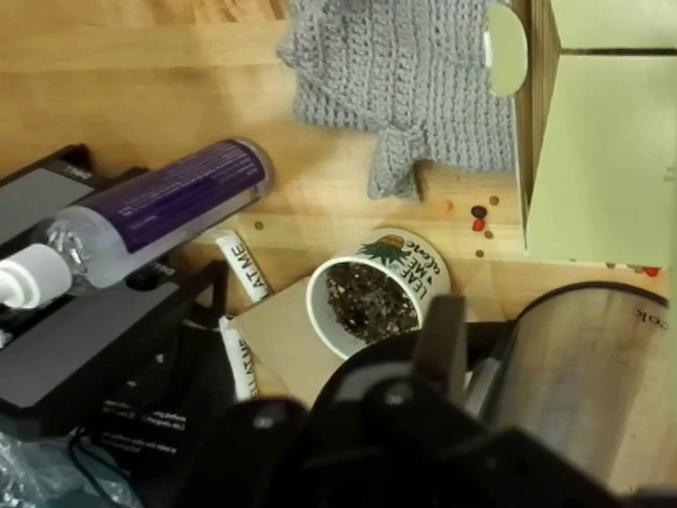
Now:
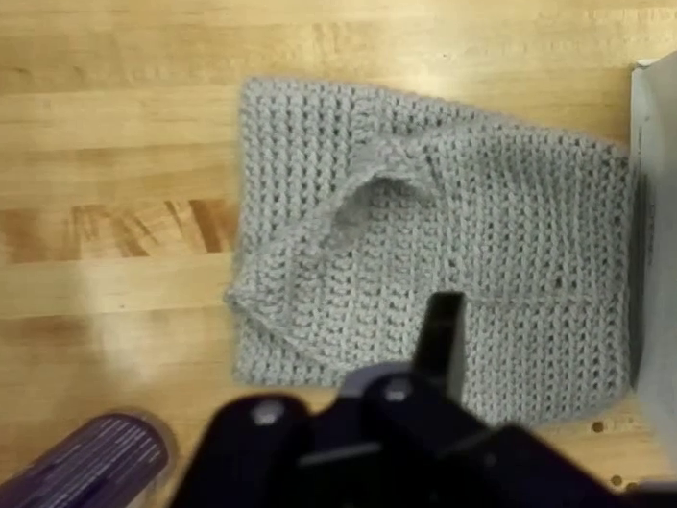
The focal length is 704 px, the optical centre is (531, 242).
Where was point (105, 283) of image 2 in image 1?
[213, 43]
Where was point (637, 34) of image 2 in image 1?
out of view
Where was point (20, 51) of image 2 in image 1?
out of view
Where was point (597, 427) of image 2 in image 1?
hidden
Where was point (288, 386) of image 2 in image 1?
[338, 129]
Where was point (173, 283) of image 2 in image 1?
[256, 44]
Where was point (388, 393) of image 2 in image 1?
on the gripper
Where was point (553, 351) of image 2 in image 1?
hidden
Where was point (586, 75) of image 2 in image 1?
out of view
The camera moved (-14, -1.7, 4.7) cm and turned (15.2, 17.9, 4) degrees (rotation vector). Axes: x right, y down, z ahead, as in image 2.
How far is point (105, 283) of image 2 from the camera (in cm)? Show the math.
Same point in image 1: (213, 43)
Lens distortion: small
Corrected for the turn = (213, 43) rotated by (-15.2, -17.9, -4) degrees = (-97, 249)
Shift in x = -97 − 105 = -202 px
Pixels from centre = -97 − 531 = -628 px
Depth = (focal length × move right − pixels from centre × move ahead) ÷ shift = (704 × (-14) − (-628) × 4.7) ÷ (-202) = (-9856 − (-2951.6)) ÷ (-202) = -6904.4 ÷ (-202) = 34.2 cm
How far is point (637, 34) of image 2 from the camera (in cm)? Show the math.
Same point in image 1: out of view, so can't triangulate
Depth ≈ 33.0 cm
